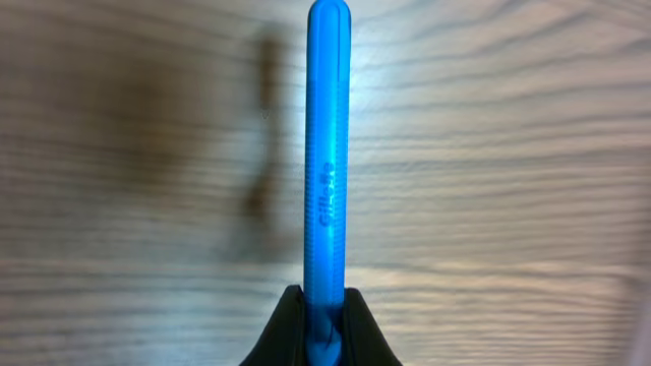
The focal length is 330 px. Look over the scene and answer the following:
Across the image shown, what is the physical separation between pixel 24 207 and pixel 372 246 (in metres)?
0.121

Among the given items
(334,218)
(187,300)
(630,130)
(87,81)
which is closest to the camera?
(334,218)

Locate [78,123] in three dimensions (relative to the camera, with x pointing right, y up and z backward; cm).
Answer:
(-7.6, 1.9, -10.1)

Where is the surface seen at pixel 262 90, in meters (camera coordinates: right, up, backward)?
(-0.022, 0.032, -0.114)

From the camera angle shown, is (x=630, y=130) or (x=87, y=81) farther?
(x=630, y=130)

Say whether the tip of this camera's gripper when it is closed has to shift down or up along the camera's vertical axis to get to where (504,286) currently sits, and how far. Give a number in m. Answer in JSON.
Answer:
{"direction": "down", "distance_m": 0.019}

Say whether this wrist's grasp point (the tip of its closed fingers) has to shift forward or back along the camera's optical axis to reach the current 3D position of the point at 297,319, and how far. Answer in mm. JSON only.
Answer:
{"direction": "back", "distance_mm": 23}

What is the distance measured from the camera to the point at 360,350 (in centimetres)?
6.0

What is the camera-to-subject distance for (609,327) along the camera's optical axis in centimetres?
20.4

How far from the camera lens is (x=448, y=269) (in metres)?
0.155

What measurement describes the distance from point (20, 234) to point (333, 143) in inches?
4.15

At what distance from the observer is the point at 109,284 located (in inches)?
4.49

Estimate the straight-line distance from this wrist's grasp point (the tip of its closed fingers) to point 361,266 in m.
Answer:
0.049

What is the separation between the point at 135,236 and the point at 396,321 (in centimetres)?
11.6

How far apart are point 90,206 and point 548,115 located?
0.190m

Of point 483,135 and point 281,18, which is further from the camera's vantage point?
point 483,135

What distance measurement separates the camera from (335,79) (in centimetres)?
7.1

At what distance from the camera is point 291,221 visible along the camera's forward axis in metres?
0.128

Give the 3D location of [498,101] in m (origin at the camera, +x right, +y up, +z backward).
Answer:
(0.074, 0.036, -0.142)

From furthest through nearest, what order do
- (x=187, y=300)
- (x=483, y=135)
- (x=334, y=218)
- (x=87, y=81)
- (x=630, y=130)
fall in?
(x=630, y=130), (x=483, y=135), (x=187, y=300), (x=87, y=81), (x=334, y=218)

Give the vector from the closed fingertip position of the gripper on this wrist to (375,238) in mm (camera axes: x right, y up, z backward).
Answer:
(22, 11, -45)

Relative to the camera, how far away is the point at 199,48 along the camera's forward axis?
0.345 ft

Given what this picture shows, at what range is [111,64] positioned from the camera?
99 millimetres

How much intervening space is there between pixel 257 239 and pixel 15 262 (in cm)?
7.6

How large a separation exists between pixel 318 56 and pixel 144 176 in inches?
2.93

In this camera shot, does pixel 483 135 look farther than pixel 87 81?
Yes

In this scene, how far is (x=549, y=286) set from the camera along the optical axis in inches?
7.05
